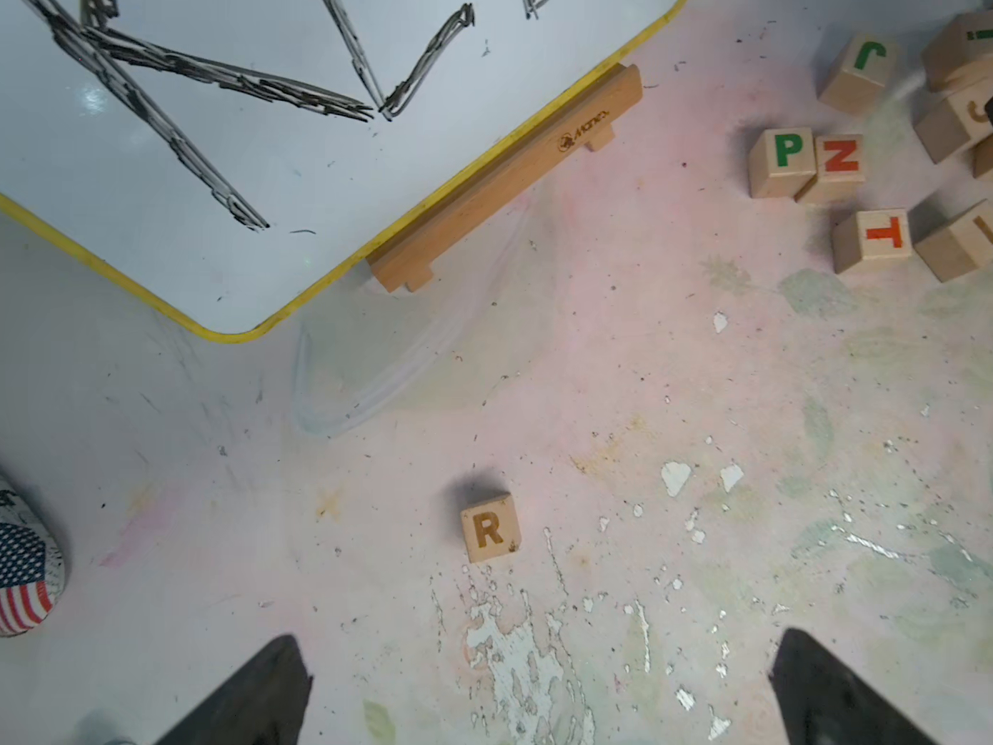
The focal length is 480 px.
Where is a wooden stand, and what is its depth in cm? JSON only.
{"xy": [579, 125], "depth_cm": 28.0}
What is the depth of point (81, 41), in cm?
17.4
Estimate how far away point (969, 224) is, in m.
0.286
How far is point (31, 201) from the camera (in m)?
0.195
